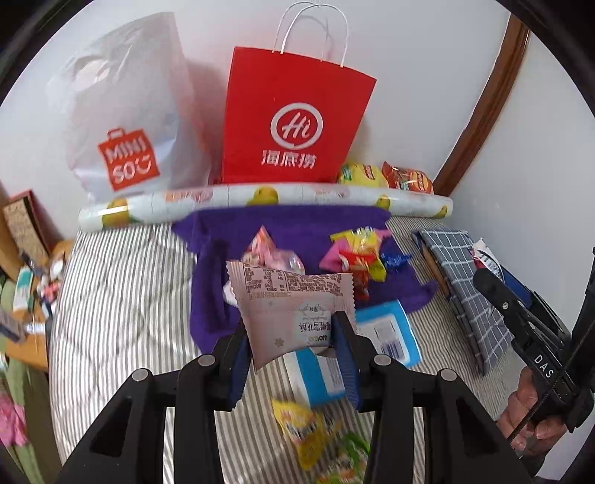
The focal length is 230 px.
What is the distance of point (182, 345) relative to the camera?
0.787 feet

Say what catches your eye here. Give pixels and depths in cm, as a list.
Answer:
- red paper bag (294, 123): 31.5 cm
- yellow sachet (298, 428): 17.4 cm
- blue box (387, 335): 24.1 cm
- white plastic bag (126, 123): 20.3 cm
- purple cloth (283, 227): 38.2 cm
- printed roll (260, 199): 35.5 cm

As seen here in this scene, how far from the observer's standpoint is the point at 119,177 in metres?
0.262

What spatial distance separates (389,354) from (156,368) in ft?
0.896

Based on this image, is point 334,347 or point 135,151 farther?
point 135,151

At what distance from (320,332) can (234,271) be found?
0.173ft

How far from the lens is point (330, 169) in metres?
0.409

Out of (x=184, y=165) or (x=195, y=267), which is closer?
(x=195, y=267)

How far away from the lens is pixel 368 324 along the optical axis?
0.807 ft

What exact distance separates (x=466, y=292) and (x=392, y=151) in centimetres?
41.2

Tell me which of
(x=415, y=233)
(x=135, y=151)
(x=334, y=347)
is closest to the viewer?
(x=334, y=347)

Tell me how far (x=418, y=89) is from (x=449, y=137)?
228 millimetres

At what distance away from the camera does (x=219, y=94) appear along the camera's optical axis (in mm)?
329

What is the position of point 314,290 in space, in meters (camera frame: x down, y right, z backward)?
(0.017, 0.011, -0.118)

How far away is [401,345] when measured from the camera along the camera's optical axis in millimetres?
239

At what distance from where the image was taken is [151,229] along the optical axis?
0.328m

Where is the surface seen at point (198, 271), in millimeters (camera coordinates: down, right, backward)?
(16, -115, -259)

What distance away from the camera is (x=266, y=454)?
18.2cm
